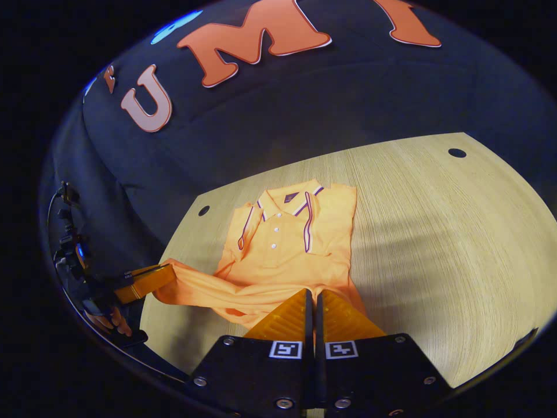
Determine whether the point at (288, 124) is positioned farther from the camera than the point at (380, 306). Yes or no? Yes
What distance separates the point at (177, 197) from the camera? [centimetres] Roughly is fine. Say it as you would aloud. Seventy-four centimetres
The point at (223, 183) vs the point at (206, 245): is the first one farther from the camera? Yes or no? Yes
How far off is the point at (207, 149) from whoever took this picture? [centimetres] Roughly is fine. Say it as you would aloud. Fifty-eight centimetres
